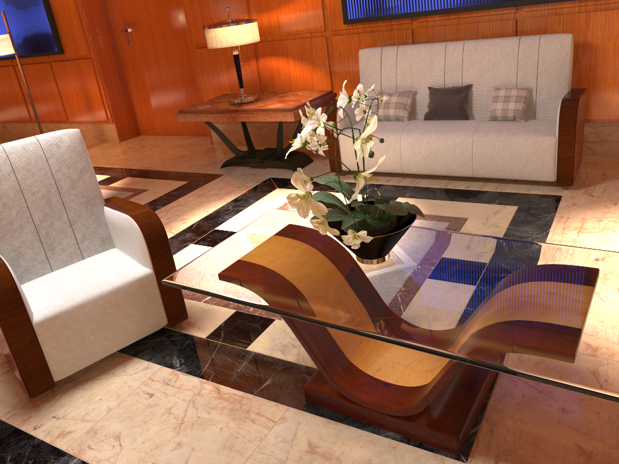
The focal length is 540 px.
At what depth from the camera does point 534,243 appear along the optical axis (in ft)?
6.20

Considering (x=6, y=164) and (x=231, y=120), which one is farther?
(x=231, y=120)

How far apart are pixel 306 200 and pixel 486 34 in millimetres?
3158

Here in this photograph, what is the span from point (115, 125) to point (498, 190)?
4.86 metres

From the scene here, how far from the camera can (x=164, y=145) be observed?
6.28m

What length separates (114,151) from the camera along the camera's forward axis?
630 centimetres

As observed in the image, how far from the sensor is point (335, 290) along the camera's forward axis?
5.81 feet

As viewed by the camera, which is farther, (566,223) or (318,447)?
(566,223)

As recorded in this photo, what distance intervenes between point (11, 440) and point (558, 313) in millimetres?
1982

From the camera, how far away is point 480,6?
3.96m

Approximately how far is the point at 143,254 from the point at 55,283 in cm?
39

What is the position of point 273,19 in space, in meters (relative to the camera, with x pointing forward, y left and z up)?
(4.93, 0.33, 1.77)

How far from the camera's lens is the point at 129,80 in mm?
6711

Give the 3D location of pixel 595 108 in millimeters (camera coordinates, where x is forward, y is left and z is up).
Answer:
(3898, -2079, 744)

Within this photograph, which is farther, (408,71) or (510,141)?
(408,71)

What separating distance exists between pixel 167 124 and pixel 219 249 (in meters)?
4.85

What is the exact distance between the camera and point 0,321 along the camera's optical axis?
6.66 feet

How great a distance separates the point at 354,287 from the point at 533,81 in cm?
268

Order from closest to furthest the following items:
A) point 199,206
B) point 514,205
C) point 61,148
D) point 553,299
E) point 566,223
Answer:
point 553,299, point 61,148, point 566,223, point 514,205, point 199,206

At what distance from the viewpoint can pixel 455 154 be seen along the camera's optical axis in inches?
149

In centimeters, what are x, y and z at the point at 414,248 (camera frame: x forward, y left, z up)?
(197, -39, -14)

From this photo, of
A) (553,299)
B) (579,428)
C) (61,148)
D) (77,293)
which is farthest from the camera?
(61,148)

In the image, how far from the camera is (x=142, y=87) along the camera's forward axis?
21.8 feet
